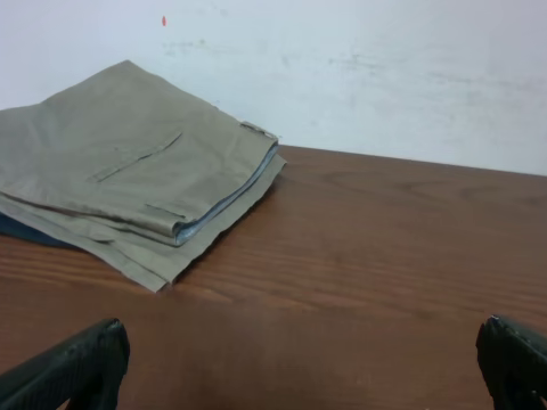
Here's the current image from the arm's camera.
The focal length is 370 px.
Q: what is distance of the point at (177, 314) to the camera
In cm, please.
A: Around 30.4 cm
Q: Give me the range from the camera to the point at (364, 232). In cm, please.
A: Around 41.6 cm
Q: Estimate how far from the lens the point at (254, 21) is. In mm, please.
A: Around 515 mm
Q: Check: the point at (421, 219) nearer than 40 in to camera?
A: Yes
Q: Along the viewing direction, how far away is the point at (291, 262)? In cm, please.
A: Around 36.6 cm
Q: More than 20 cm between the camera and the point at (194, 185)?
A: Yes
